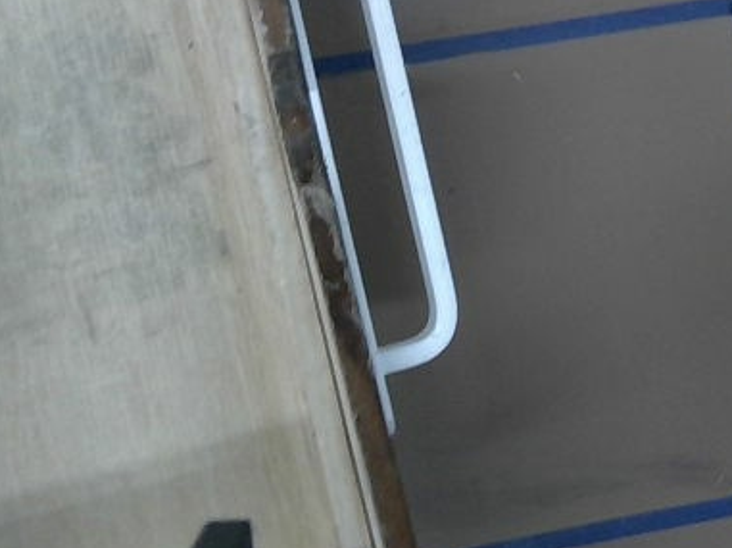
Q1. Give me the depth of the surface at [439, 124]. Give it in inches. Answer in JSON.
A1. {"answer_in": 16.6}

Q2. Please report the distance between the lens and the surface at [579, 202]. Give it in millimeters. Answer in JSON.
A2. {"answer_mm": 422}

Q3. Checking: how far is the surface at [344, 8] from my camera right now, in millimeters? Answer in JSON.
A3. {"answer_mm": 420}

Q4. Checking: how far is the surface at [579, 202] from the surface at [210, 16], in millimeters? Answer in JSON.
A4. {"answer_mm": 198}

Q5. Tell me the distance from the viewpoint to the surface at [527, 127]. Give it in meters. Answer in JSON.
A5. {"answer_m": 0.420}

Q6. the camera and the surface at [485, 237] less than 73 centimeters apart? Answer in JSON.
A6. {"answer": true}

